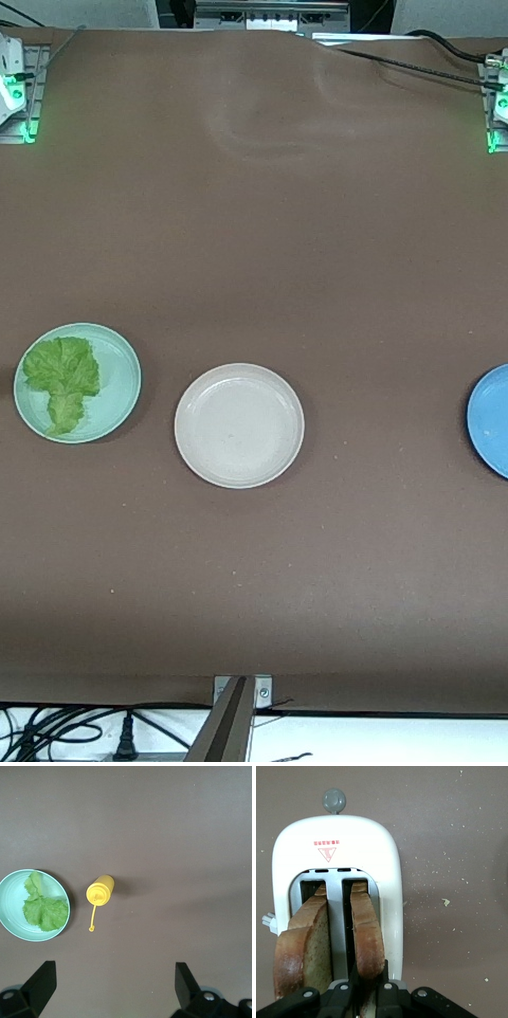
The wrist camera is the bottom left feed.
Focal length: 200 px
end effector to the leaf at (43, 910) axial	15 inches
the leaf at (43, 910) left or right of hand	left
